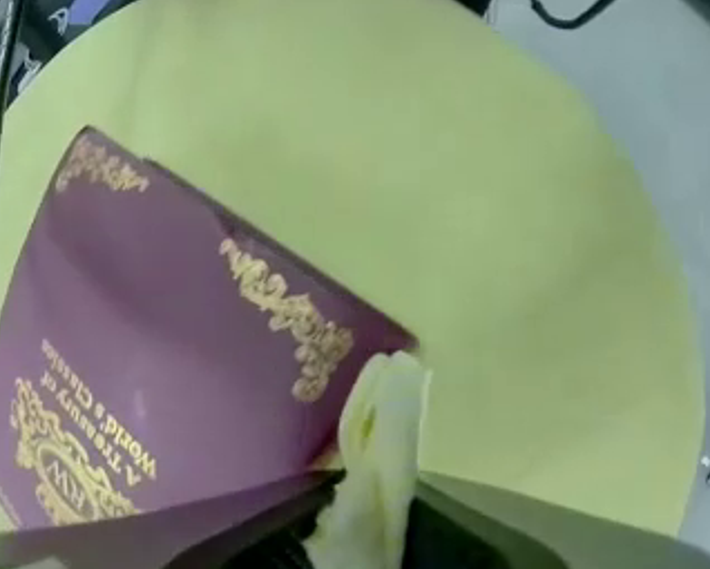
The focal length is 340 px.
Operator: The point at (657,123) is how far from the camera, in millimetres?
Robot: 736 mm or so.
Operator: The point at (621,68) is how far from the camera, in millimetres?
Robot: 763 mm or so.
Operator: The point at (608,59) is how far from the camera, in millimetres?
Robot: 772 mm or so.
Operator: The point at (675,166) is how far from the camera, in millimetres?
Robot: 702 mm or so.
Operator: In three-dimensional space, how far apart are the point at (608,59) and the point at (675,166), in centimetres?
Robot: Around 39.3 cm.
